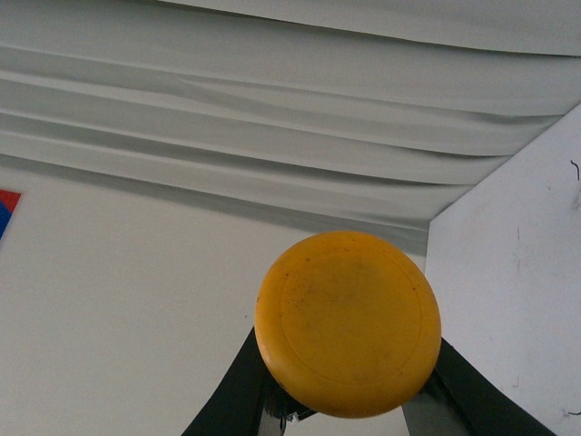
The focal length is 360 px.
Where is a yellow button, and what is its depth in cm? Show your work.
Position in the image: (348, 315)
Endpoints: (348, 232), (348, 417)
Apparent span = 417 - 232 = 185 px
Physical span ≈ 3.5 cm
Depth = focal length · physical span / apparent span = 360 · 3.5 / 185 = 6.8 cm
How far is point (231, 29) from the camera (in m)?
0.372
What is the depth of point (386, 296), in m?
0.070
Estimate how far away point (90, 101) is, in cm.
55.2
